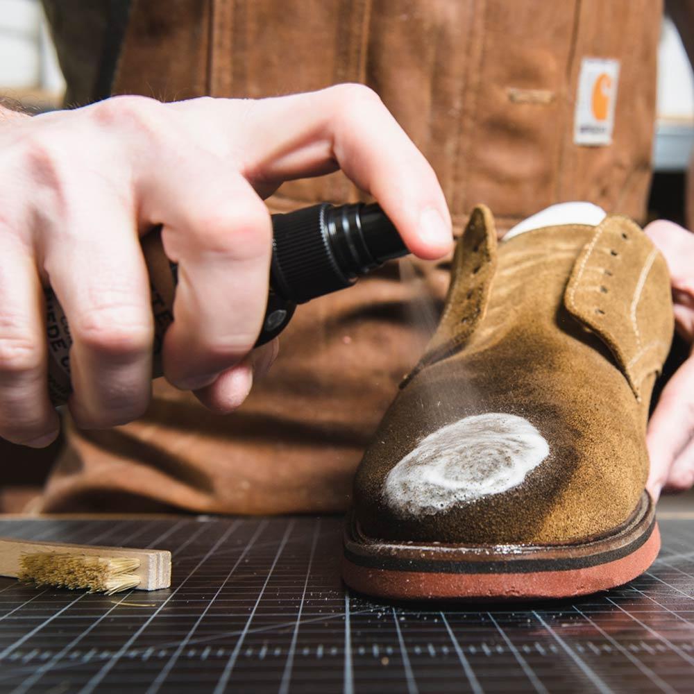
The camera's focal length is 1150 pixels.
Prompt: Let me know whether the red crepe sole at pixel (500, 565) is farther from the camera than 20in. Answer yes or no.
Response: No

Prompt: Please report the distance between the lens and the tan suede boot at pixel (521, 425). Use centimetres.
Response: 41.5

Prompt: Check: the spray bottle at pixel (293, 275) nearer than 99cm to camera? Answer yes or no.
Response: Yes

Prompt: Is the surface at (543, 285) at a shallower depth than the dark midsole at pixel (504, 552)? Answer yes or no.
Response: No

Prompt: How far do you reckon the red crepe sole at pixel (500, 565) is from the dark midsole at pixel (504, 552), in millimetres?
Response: 4

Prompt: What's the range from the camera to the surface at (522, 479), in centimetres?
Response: 38.4

